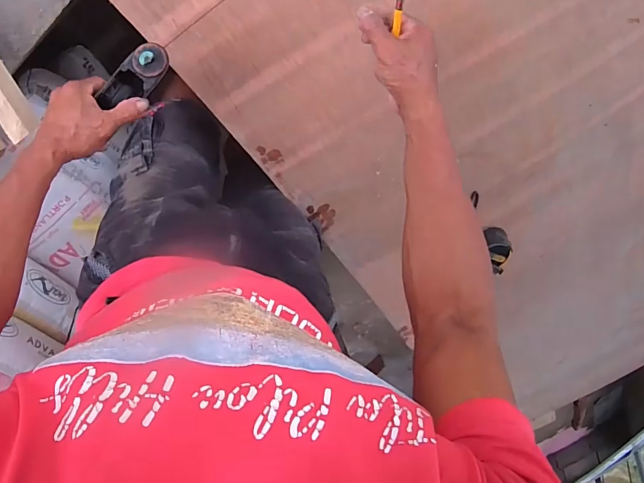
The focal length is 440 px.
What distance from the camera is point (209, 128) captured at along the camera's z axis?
2.227 feet

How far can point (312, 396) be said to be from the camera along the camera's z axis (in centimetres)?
21.8

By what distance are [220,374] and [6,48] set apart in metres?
0.611

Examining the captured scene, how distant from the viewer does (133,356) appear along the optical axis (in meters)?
0.207

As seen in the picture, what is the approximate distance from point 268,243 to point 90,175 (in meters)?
0.342

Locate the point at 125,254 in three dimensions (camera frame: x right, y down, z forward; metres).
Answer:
(-0.221, 0.017, 0.455)

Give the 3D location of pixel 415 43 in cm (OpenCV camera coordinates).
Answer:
(10.1, -18.7, 38.8)

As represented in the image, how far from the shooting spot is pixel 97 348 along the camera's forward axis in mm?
212

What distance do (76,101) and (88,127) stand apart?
1.35 inches

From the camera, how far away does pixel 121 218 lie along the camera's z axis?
1.653 ft

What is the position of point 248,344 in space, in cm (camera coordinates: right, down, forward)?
(-4.1, 6.0, 24.6)

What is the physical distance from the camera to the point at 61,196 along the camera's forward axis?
626 mm

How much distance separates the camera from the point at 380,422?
0.728 feet

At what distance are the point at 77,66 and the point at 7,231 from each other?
63.5 centimetres

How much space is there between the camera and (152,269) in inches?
16.88

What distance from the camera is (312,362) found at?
246 millimetres

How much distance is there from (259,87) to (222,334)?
39.6cm
